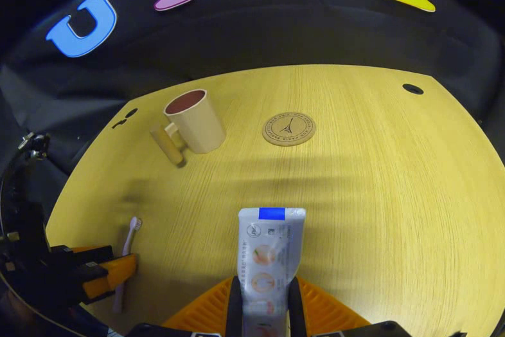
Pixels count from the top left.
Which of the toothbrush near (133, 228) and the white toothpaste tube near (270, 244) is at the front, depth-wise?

The white toothpaste tube.

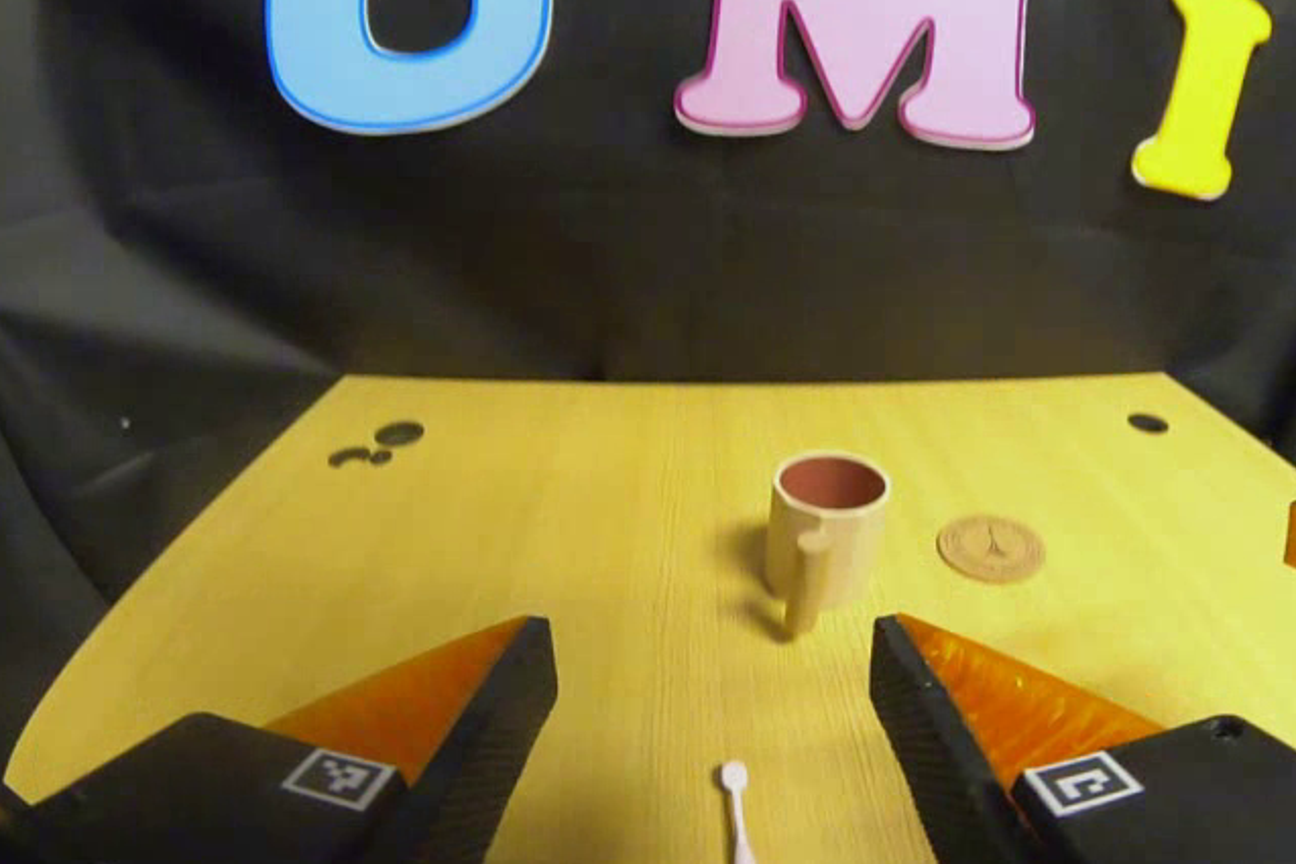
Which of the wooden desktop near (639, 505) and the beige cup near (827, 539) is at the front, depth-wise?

The beige cup.

